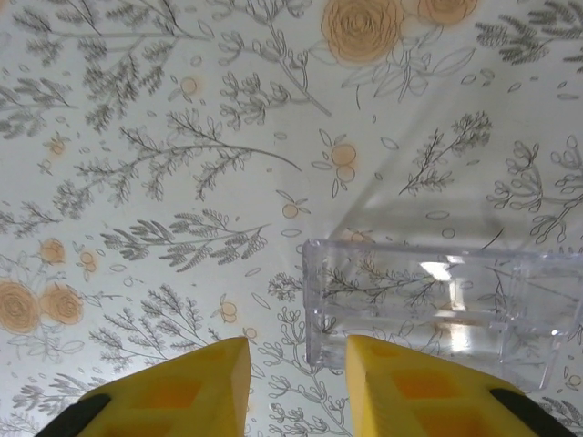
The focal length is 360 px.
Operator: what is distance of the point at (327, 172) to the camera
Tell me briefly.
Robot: Roughly 19.4 cm.
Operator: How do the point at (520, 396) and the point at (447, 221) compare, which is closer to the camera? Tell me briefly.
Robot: Closer: the point at (520, 396)
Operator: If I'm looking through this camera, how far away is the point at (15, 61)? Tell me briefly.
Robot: 21.2 cm.
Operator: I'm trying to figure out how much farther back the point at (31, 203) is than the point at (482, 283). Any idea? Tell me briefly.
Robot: 4.1 cm, approximately.
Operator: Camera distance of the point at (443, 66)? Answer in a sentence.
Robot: It's 17.4 cm away.
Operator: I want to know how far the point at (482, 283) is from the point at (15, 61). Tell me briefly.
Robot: Estimated: 30.0 cm.
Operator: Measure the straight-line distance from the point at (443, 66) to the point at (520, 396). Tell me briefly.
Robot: Just about 15.8 cm.
